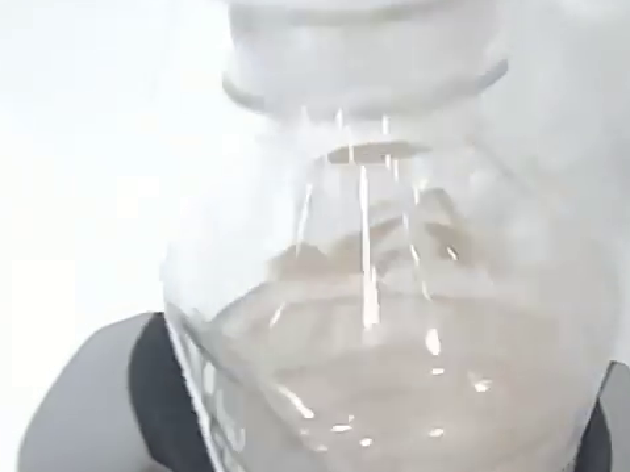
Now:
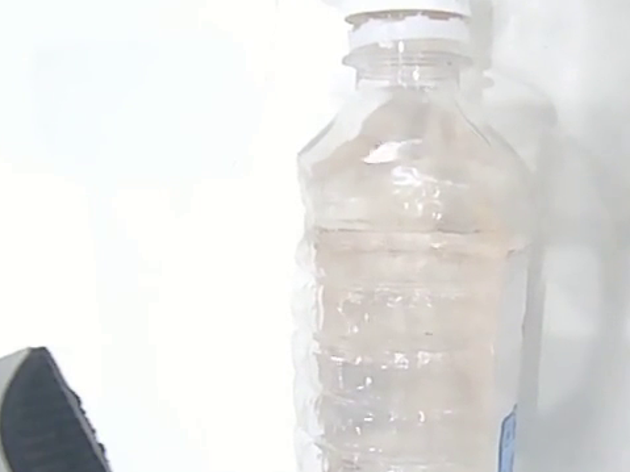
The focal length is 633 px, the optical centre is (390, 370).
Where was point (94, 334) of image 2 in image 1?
[25, 298]
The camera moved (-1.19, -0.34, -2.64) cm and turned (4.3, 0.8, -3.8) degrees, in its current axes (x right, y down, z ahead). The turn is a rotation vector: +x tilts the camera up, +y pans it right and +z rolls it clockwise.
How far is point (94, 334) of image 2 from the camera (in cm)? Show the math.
Same point in image 1: (25, 298)
Lens distortion: too large to triangulate
Estimated depth: about 22.9 cm
